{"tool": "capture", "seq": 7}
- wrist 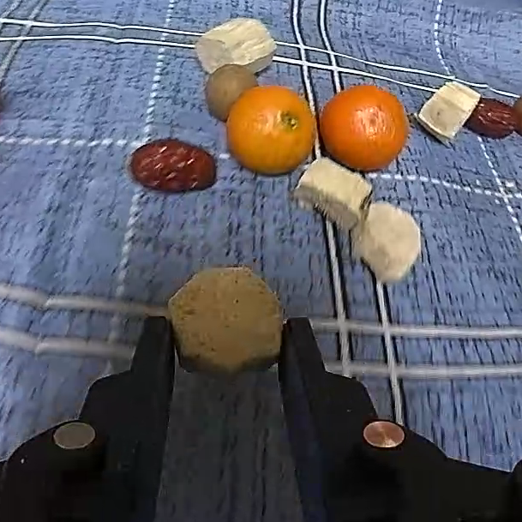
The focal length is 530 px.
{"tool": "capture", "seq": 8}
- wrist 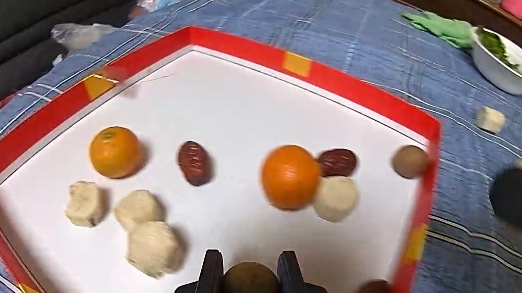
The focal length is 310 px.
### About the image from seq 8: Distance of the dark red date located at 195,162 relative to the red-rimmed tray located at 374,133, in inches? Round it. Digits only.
6

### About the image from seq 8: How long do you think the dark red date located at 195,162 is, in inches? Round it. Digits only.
1

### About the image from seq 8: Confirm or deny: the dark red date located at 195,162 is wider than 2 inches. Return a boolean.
false

